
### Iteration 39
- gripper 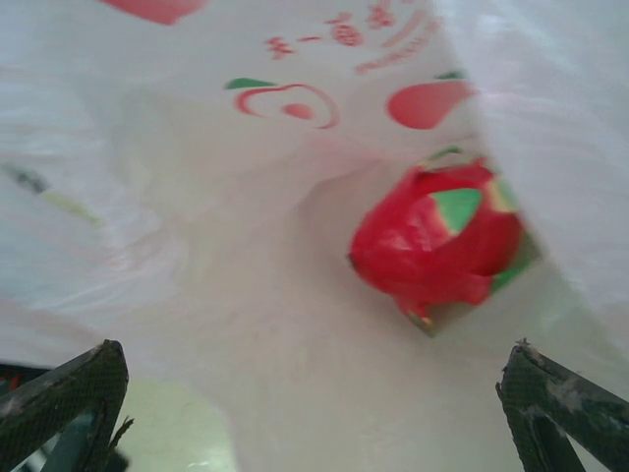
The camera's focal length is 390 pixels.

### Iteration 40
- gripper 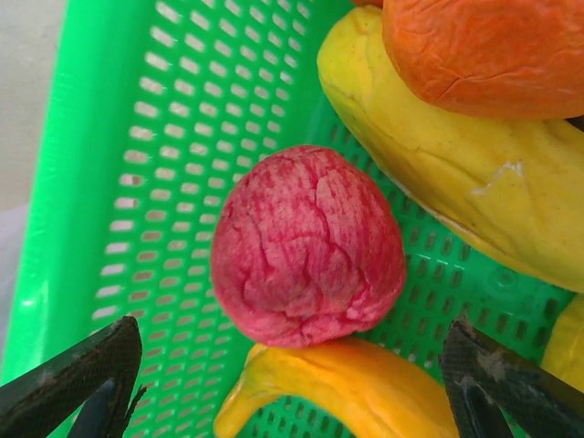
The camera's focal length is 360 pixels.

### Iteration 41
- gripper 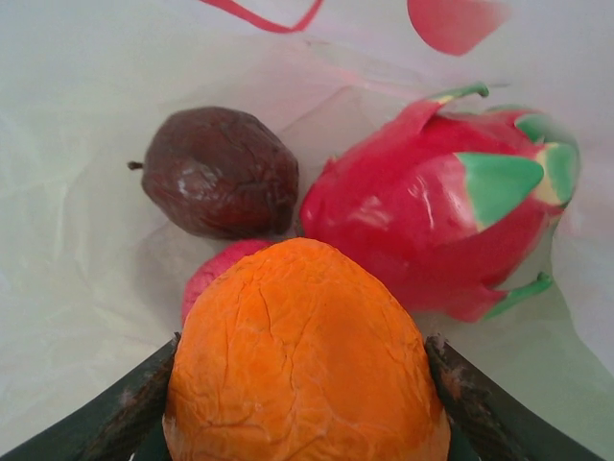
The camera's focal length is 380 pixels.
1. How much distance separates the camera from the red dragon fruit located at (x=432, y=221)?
5.3 inches.
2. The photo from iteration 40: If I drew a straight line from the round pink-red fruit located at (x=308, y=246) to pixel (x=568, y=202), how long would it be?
2.7 inches.
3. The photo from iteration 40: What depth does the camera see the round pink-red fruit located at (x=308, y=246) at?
3.9 inches.
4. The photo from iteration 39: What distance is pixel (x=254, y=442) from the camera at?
11.0 inches.
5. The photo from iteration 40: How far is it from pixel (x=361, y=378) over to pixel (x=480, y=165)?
3.1 inches.
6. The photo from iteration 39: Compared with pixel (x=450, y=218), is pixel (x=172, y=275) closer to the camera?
No.
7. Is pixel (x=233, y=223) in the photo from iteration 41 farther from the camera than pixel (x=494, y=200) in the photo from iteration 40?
Yes.
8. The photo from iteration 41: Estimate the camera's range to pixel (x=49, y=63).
12.3 inches.
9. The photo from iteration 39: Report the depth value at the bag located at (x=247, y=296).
13.7 inches.
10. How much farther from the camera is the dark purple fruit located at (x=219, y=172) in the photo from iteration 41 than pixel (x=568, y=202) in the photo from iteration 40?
3.5 inches.
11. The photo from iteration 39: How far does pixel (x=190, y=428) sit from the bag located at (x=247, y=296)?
4.5 inches.
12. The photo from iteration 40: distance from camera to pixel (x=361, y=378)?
4.8 inches.
